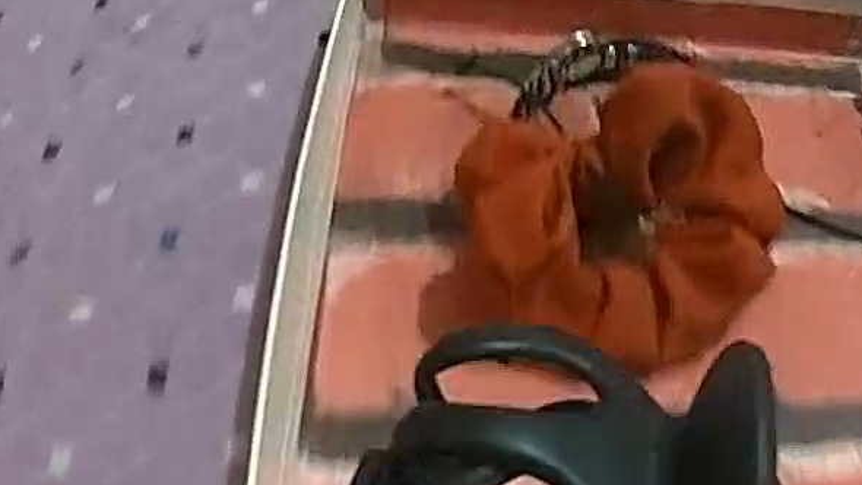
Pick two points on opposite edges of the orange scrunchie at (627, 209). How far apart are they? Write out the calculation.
Actual size ≈ 6.9 cm
Edge pixels: (593, 136), (676, 361)
Size in pixels = √((676 - 593)² + (361 - 136)²) = 240 px
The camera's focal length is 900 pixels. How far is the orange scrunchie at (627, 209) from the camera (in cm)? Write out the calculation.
Depth = focal length × actual size / size in pixels = 900 × 6.9 / 240 = 25.9 cm
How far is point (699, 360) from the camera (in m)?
0.259
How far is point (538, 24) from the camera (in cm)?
34.9
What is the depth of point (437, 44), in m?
0.344
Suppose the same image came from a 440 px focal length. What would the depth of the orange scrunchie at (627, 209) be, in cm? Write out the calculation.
Depth = focal length × actual size / size in pixels = 440 × 6.9 / 240 = 12.7 cm
